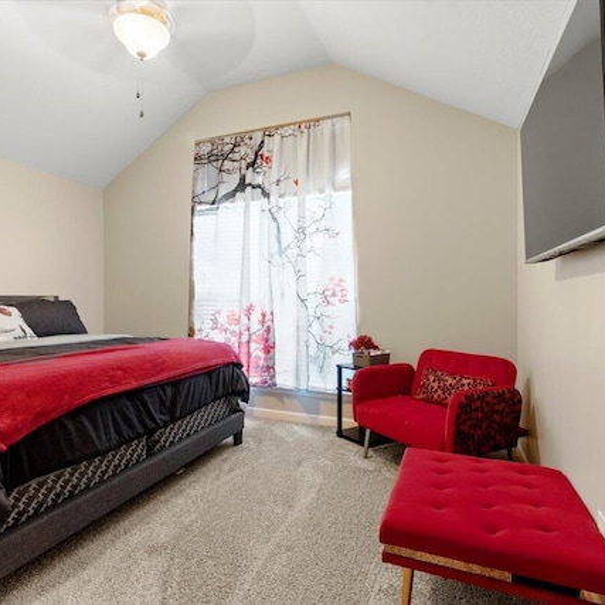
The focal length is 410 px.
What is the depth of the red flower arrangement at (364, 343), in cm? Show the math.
Edge pixels: (349, 346), (377, 344)
True span ≈ 21.6 cm
Span in the image = √((377 - 349)² + (346 - 344)²) = 28 px
Depth = focal length · true span / span in the image = 410 · 21.6 / 28 = 316.3 cm
